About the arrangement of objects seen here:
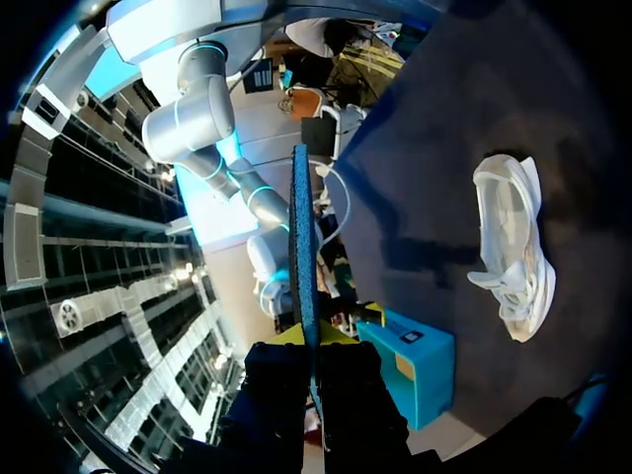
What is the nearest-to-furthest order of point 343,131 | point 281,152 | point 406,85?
point 406,85 < point 343,131 < point 281,152

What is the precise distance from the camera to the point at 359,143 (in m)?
0.63

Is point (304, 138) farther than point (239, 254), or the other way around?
point (239, 254)

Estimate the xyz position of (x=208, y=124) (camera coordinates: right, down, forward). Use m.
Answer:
(-0.186, -0.206, 0.291)

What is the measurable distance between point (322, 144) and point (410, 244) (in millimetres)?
1246

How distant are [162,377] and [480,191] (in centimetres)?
521.1

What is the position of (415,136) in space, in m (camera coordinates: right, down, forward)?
(0.227, -0.237, 0.388)

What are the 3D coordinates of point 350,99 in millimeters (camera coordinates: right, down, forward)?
(356, -1427, 1715)

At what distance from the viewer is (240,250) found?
2255mm

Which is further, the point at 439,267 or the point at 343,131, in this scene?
the point at 343,131

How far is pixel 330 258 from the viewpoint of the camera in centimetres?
168.8

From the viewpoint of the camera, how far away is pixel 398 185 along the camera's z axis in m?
0.51

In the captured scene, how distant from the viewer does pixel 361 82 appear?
149.8cm

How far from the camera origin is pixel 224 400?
4649 mm

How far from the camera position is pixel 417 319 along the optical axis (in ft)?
1.85

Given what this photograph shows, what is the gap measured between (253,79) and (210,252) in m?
2.09

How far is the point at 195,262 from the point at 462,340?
6717mm

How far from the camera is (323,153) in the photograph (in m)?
1.56

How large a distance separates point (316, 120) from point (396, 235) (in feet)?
3.87

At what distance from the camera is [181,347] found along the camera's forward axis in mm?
3943

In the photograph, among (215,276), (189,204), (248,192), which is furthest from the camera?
(215,276)

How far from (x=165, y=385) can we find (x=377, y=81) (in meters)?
5.93

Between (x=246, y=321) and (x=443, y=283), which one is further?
(x=246, y=321)
